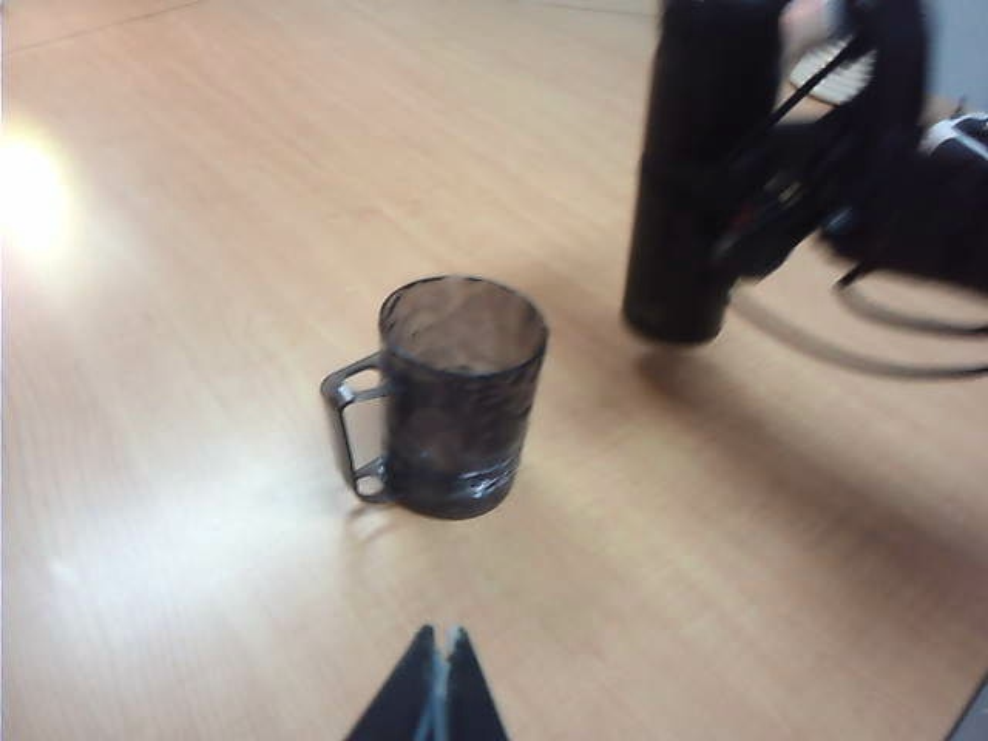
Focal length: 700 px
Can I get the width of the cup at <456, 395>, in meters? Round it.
0.09 meters
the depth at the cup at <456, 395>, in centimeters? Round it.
29 centimeters
